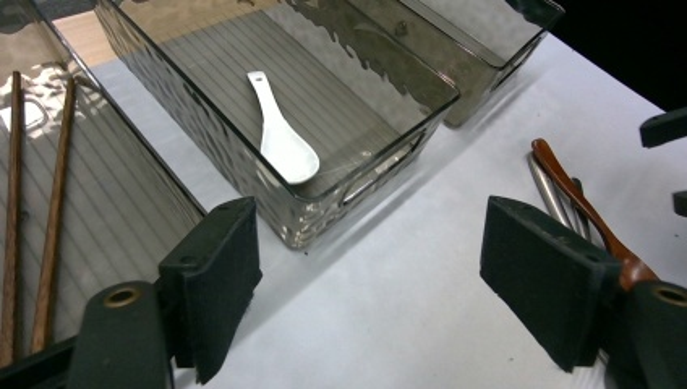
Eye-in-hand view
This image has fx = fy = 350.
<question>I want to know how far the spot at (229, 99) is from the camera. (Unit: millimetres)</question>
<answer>304 millimetres.</answer>
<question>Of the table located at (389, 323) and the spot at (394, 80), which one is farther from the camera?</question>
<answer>The spot at (394, 80).</answer>
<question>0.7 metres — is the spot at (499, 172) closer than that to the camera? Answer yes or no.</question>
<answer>Yes.</answer>
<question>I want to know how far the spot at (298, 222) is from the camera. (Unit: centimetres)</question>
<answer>20.9 centimetres.</answer>
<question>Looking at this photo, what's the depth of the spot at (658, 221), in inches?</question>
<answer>13.3 inches.</answer>
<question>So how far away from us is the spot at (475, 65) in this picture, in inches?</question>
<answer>11.4 inches.</answer>
